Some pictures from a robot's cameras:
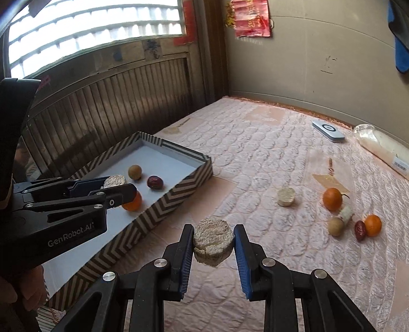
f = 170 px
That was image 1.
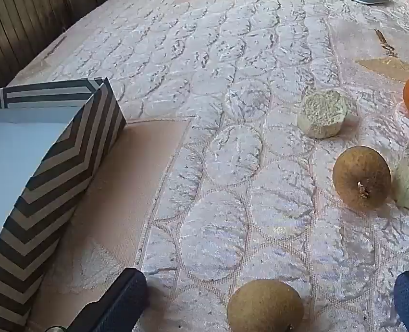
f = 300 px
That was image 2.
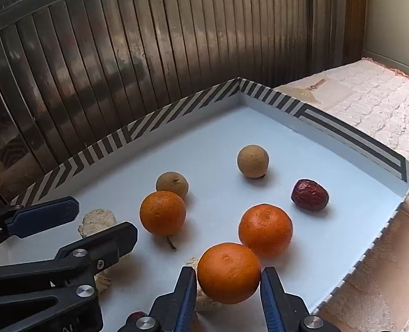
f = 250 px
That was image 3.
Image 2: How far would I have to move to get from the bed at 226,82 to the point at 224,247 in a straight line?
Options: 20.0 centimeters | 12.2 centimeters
12.2 centimeters
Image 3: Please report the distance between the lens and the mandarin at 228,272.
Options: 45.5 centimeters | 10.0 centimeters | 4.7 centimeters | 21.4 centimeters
10.0 centimeters
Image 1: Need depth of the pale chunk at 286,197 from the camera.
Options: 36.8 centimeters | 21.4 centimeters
21.4 centimeters
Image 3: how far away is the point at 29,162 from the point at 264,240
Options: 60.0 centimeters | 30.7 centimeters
30.7 centimeters
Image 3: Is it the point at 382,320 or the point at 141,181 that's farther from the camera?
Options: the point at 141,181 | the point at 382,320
the point at 141,181
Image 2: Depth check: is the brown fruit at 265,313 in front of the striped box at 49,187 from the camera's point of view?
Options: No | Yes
Yes
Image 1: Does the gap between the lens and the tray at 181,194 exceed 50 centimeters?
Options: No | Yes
No
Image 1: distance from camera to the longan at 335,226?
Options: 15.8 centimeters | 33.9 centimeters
15.8 centimeters
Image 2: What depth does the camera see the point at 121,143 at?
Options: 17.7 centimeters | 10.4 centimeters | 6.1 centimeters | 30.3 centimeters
17.7 centimeters
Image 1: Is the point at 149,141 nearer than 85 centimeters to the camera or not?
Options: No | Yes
Yes
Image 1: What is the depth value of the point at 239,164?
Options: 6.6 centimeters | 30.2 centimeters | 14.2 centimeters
30.2 centimeters
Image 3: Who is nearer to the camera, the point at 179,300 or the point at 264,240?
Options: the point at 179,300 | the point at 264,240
the point at 179,300
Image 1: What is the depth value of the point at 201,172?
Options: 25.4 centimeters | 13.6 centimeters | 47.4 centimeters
25.4 centimeters
